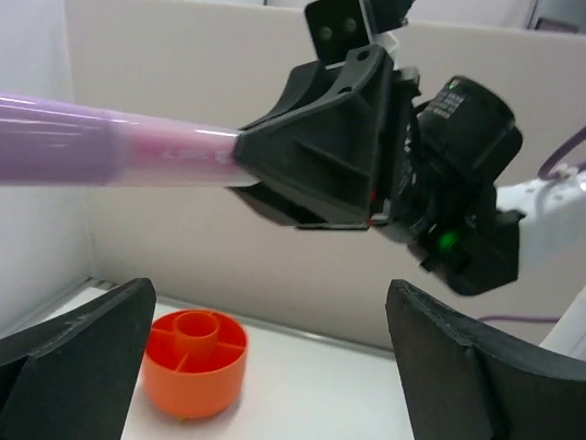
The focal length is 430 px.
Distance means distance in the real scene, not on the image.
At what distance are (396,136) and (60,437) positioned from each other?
20.5 centimetres

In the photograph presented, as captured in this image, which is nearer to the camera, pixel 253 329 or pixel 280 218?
pixel 280 218

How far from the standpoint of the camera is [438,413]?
9.8 cm

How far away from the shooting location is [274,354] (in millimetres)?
716

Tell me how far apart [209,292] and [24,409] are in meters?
0.824

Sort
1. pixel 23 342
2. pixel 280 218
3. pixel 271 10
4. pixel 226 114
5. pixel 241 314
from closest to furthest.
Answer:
1. pixel 23 342
2. pixel 280 218
3. pixel 271 10
4. pixel 226 114
5. pixel 241 314

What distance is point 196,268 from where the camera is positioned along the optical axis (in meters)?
0.868

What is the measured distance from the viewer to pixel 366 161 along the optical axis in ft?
0.719

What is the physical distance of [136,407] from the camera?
1.852 ft

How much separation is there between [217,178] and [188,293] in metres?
0.771

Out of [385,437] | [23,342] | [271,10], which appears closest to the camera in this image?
[23,342]

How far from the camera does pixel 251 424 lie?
567 mm

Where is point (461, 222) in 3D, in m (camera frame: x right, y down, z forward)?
(0.125, 0.002, 0.317)

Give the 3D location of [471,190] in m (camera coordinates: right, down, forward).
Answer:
(0.129, -0.021, 0.310)

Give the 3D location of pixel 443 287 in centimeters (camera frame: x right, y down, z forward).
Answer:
(27.7, 12.4, 78.2)

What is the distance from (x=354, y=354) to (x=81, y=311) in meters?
0.694

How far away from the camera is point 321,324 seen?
856 mm

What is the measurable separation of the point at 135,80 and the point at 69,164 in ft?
2.361

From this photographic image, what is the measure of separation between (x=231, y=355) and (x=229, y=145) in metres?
0.468

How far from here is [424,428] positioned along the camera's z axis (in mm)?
108

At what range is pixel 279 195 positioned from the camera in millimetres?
214

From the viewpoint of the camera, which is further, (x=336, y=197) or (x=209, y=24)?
(x=209, y=24)

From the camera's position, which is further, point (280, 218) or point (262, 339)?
point (262, 339)
